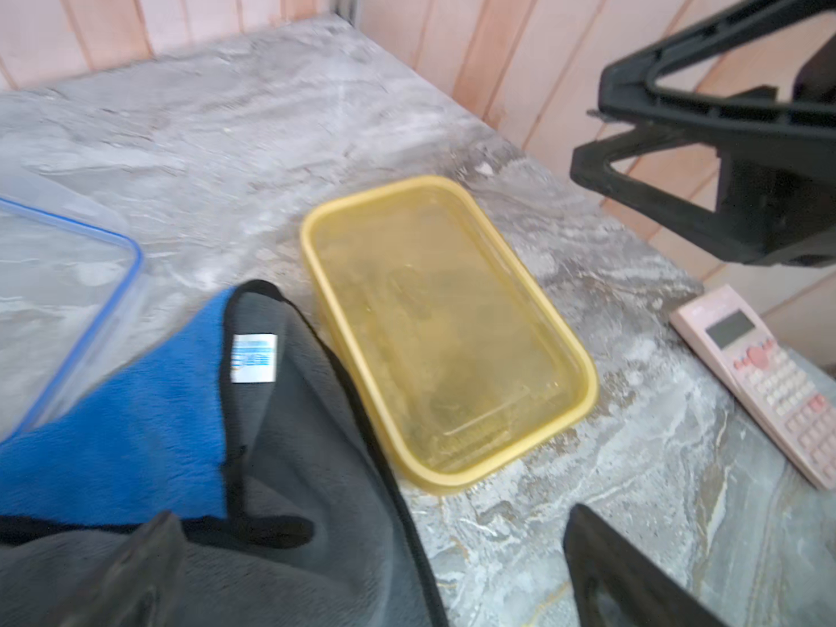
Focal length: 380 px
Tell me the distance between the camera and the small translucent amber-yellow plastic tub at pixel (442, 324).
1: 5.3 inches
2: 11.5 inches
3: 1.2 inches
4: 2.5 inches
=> 2
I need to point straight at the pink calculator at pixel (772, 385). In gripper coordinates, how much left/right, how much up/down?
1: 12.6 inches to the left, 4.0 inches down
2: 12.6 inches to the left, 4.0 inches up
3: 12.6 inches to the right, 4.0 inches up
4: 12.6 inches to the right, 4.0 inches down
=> 4
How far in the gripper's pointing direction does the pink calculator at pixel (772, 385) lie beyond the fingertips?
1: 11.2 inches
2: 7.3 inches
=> 2
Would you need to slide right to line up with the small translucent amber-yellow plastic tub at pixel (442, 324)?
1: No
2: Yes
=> 2
